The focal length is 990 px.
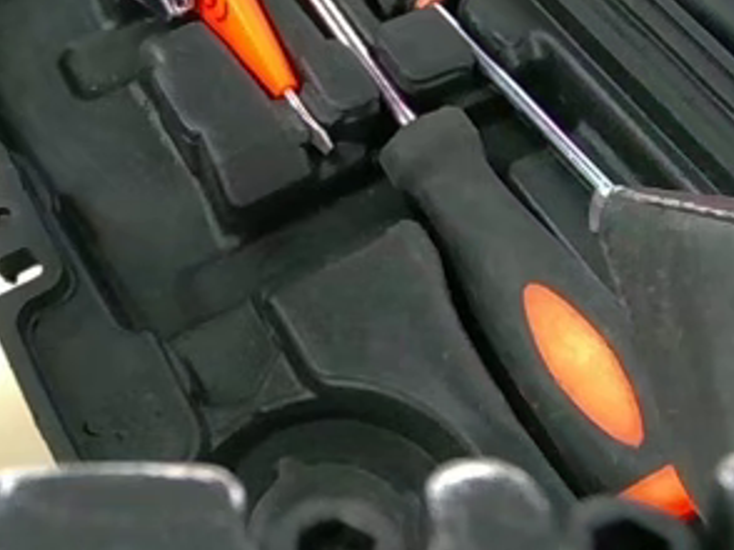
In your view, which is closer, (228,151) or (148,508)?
(148,508)

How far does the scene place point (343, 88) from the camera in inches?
8.33

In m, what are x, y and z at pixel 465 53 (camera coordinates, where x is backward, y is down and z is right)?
(-0.217, -0.048, 0.021)

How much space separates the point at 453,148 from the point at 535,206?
0.02 m

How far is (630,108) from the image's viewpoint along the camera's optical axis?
210mm

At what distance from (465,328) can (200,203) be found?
63 mm

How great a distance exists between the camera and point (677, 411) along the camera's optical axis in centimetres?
9.4

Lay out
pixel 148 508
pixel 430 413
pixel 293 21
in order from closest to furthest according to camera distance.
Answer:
pixel 148 508 < pixel 430 413 < pixel 293 21

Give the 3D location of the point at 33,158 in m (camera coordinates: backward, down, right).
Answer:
(-0.217, -0.026, -0.076)

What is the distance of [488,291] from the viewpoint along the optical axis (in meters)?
0.19

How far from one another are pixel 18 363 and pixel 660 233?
0.413 ft

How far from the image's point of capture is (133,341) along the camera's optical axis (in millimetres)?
190

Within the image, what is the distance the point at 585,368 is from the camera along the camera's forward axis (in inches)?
7.13

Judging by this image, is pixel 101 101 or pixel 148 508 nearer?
pixel 148 508

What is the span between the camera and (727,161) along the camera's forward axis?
0.650 feet

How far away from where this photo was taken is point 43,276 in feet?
0.62

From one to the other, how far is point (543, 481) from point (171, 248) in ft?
0.29

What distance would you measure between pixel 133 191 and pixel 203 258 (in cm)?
2.4

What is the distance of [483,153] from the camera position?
203mm

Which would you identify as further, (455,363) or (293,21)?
(293,21)

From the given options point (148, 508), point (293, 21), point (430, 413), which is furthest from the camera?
point (293, 21)

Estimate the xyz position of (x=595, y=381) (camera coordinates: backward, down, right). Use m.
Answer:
(-0.180, 0.018, 0.039)

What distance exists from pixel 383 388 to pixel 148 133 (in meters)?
0.09
